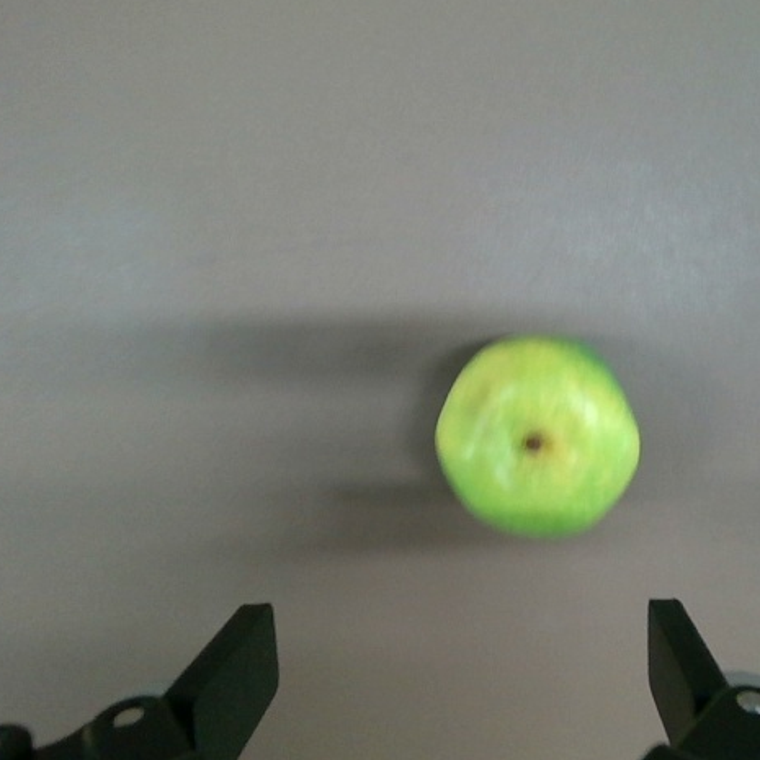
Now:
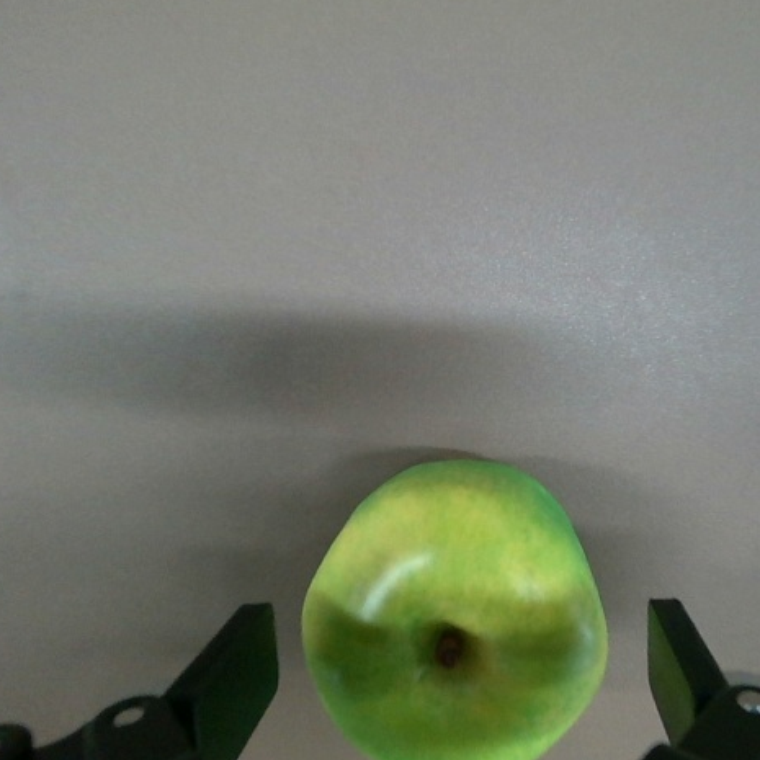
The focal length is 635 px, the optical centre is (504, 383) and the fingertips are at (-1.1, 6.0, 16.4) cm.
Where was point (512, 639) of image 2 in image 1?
[573, 431]
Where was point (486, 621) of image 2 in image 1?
[555, 420]
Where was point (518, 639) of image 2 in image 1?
[577, 431]
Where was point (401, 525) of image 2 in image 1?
[496, 364]
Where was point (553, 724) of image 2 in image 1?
[606, 489]
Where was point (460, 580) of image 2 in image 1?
[537, 395]
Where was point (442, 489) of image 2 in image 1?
[519, 341]
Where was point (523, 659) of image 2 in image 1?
[582, 444]
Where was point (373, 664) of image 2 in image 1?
[489, 450]
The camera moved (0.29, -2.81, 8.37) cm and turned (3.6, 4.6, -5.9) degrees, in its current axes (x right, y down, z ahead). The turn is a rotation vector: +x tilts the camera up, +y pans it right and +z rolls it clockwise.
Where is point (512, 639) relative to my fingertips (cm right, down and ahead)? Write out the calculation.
Same point in image 1: (573, 431)
Lens distortion: small
Without the rotation = (573, 431) rotated by (-3.6, -4.6, 5.9) degrees = (515, 475)
Disparity in y = 475 - 639 = -164 px
Pixels from centre = 475 - 383 = 92 px
Depth = (focal length * move down - pixels from centre * move ahead) / disparity = (635 * (-2.81) - 92 * 8.37) / (-164) = (-1784.35 - 770.04) / (-164) = -2554.39 / (-164) = 15.6 cm
Right of the camera = (x - centre x) * depth / focal length = (512 - 504) * 15.6 / 635 = 0.2 cm
Down from the camera = (y - centre y) * depth / focal length = (639 - 383) * 15.6 / 635 = 6.3 cm
From the fingertips = (right, down, depth) - fingertips = (0.2, 6.3, 15.6) - (-1.1, 6.0, 16.4) = (1.3, 0.3, -0.8) cm
Between the fingers? yes
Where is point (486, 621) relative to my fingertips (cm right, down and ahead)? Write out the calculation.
Same point in image 1: (555, 420)
Lens distortion: small
Without the rotation = (555, 420) rotated by (-3.6, -4.6, 5.9) degrees = (498, 462)
Disparity in y = 462 - 621 = -159 px
Pixels from centre = 462 - 383 = 79 px
Depth = (focal length * move down - pixels from centre * move ahead) / disparity = (635 * (-2.81) - 79 * 8.37) / (-159) = (-1784.35 - 661.23) / (-159) = -2445.58 / (-159) = 15.4 cm
Right of the camera = (x - centre x) * depth / focal length = (486 - 504) * 15.4 / 635 = -0.4 cm
Down from the camera = (y - centre y) * depth / focal length = (621 - 383) * 15.4 / 635 = 5.8 cm
From the fingertips = (right, down, depth) - fingertips = (-0.4, 5.8, 15.4) - (-1.1, 6.0, 16.4) = (0.7, -0.2, -1.0) cm
Between the fingers? yes
